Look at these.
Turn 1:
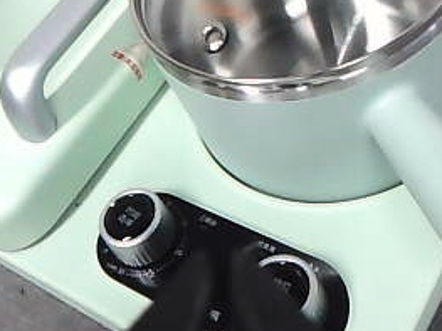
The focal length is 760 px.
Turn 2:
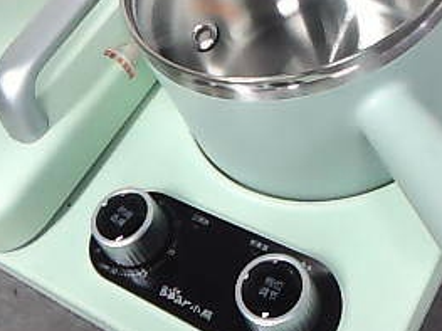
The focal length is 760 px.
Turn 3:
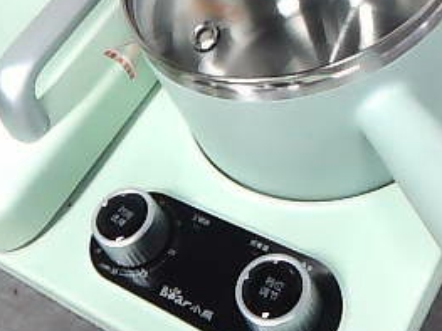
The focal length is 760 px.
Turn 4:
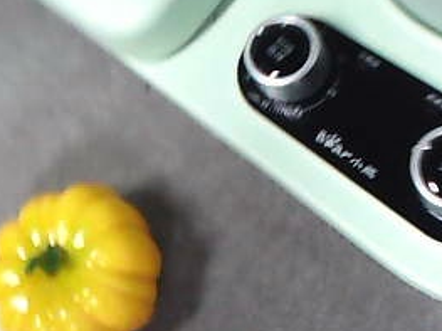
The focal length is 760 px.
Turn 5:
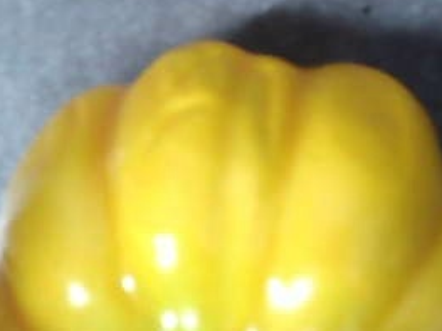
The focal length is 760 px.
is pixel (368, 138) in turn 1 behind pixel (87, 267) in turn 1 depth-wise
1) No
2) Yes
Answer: 1
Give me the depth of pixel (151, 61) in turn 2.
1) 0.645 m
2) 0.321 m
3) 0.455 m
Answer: 2
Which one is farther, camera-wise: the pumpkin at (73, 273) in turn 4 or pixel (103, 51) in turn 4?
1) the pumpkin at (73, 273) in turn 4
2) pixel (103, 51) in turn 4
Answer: 2
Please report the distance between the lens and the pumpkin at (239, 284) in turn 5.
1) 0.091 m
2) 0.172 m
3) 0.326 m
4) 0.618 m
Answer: 1
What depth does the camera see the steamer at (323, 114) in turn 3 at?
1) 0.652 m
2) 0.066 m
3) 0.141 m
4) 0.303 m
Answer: 4
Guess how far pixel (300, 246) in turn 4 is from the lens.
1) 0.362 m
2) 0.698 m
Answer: 1
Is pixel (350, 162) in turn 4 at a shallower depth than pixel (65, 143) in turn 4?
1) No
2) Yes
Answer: 2
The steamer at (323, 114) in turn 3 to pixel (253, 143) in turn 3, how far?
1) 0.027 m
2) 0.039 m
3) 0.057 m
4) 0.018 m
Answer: 2
